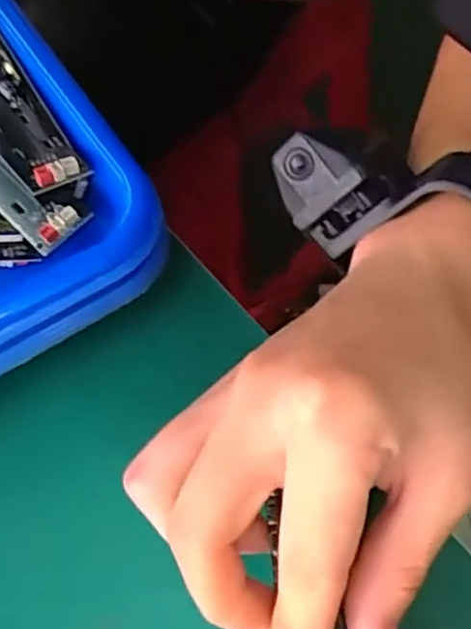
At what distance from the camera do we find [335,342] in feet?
0.586

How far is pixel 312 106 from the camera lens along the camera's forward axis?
798 mm

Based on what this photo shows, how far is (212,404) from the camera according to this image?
0.194 meters

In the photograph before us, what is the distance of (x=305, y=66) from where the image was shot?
656 millimetres

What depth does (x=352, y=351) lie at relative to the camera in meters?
0.173

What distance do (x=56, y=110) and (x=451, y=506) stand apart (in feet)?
0.655

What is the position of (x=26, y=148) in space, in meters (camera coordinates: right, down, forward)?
(-0.076, -0.060, 0.256)

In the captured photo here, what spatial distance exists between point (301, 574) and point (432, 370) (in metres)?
0.064

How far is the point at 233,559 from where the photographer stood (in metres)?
0.179

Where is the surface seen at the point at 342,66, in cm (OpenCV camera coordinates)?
(12.0, -27.1, 75.0)

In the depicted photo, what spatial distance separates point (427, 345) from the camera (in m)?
0.178

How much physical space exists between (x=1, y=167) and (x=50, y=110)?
3.0cm

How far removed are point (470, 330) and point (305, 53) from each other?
0.494 metres

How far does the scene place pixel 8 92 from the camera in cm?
27.1

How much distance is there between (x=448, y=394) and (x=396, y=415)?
23 millimetres

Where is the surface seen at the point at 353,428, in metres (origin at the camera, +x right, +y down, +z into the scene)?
(0.030, 0.028, 0.163)

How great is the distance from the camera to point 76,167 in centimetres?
24.4
